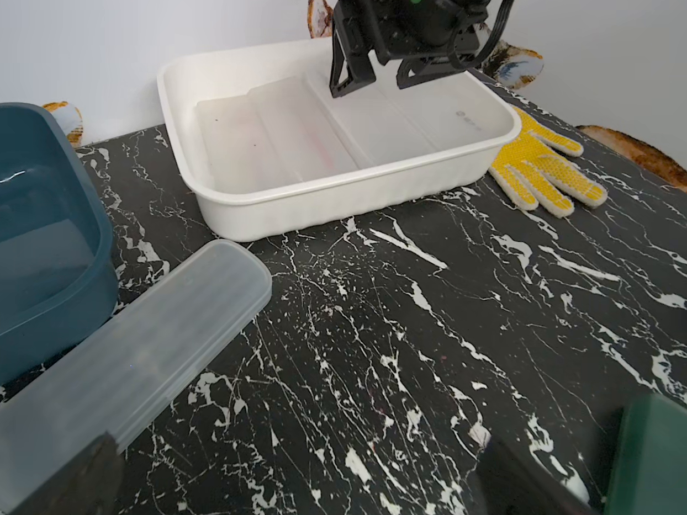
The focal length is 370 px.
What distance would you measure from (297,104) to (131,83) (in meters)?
0.202

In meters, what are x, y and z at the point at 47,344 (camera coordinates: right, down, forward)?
(-0.204, 0.056, 0.237)

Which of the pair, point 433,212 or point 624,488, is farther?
point 433,212

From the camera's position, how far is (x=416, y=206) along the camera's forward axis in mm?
412

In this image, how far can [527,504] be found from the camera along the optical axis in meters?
0.087

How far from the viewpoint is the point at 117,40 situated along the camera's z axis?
1.241 feet

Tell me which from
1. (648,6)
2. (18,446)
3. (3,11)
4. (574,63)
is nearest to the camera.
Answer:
(18,446)

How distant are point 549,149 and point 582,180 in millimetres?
67

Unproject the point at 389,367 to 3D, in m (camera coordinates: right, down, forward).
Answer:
(0.034, 0.080, 0.297)

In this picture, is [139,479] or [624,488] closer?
[139,479]

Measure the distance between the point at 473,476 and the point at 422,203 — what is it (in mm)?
245

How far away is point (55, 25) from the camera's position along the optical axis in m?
0.337

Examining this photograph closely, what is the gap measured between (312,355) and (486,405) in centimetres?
13.4

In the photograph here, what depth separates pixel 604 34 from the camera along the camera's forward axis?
564mm

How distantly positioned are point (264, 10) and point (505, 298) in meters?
0.428

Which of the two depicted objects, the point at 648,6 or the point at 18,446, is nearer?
the point at 18,446

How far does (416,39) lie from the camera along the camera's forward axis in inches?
11.45

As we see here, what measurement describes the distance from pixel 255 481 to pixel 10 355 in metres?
0.174

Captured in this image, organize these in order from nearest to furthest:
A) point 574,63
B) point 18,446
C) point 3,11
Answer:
point 18,446 < point 3,11 < point 574,63

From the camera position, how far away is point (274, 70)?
0.448 meters

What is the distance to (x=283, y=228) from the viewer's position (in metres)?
0.340

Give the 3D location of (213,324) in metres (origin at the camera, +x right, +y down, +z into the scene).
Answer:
(-0.101, 0.048, 0.278)

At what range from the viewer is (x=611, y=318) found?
0.359m
